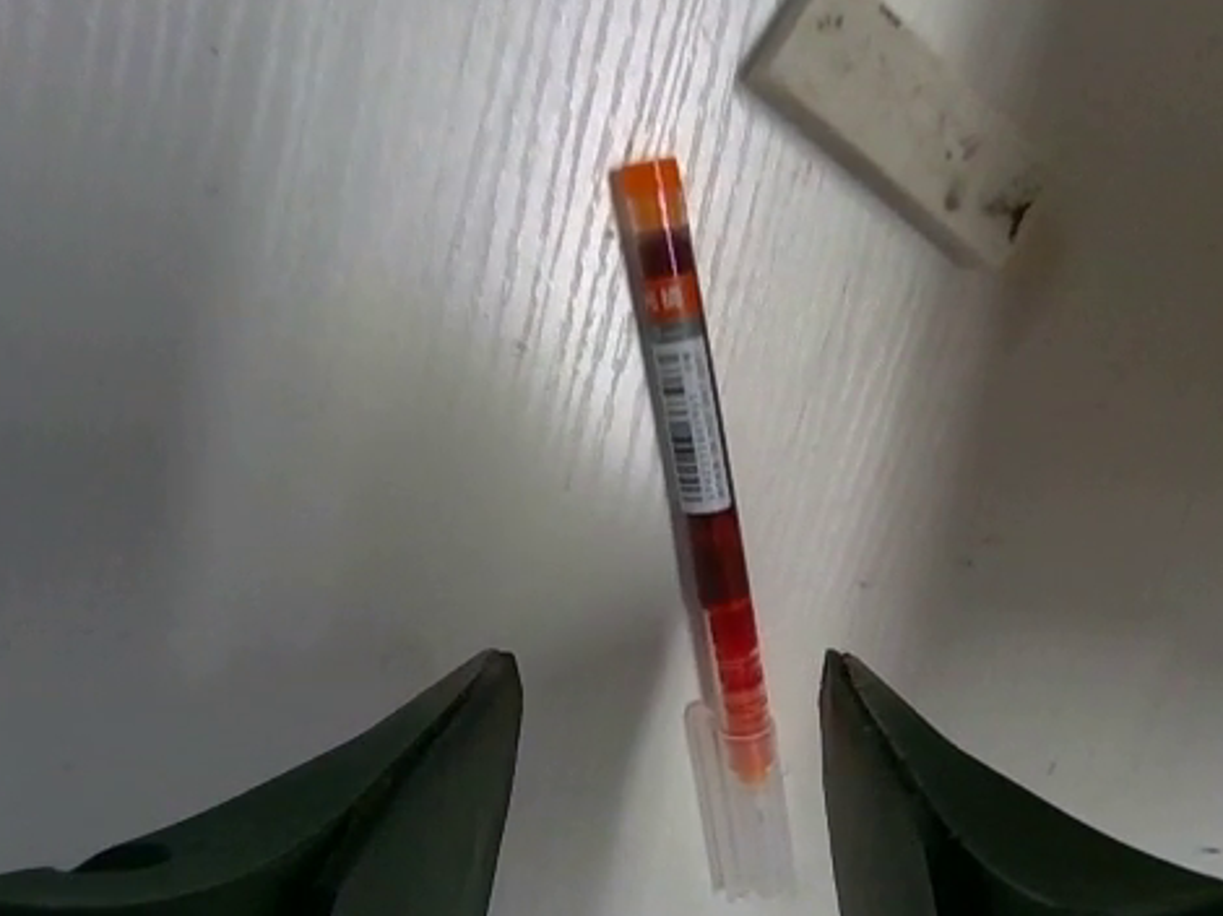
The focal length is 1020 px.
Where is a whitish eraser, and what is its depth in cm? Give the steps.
Pixel: (839, 63)
Edge pixels: (781, 13), (1023, 219)
Span in pixels = √((1023 − 781)² + (219 − 13)²) = 318 px
Physical span ≈ 5.3 cm
Distance = focal length × physical span ÷ span in pixels = 1020 × 5.3 ÷ 318 = 17.0 cm
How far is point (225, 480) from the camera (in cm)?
15.8
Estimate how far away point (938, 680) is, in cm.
21.1
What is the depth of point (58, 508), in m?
0.152
